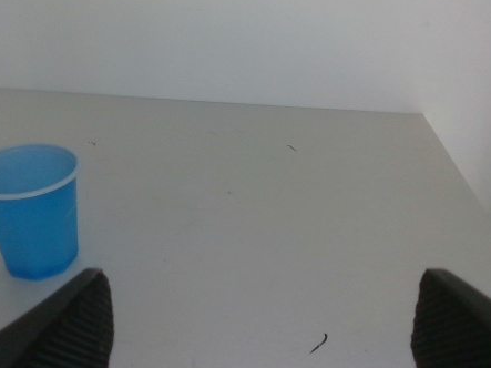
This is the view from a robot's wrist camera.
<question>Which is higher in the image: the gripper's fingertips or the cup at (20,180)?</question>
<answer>In the image, the cup at (20,180) appears higher than the gripper's fingertips.</answer>
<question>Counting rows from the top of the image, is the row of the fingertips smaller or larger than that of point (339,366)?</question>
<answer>The row number is smaller for the fingertips.</answer>
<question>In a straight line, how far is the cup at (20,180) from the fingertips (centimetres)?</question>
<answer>29.1 cm away.</answer>
